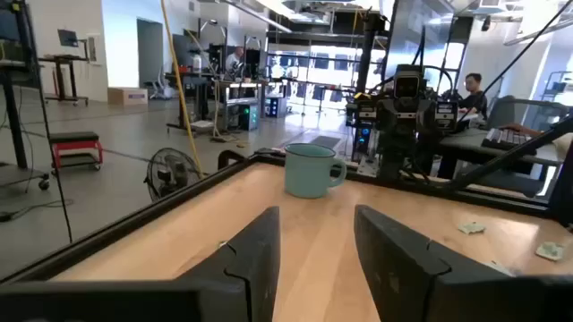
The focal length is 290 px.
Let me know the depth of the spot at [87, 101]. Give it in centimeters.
570.9 cm.
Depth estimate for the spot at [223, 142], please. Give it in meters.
4.265 m.
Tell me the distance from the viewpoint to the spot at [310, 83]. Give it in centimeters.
528.7 cm.
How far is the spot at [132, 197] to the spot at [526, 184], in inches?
109.1 in.
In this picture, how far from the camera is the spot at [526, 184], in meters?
0.971 m.
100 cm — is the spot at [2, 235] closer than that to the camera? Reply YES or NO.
NO.
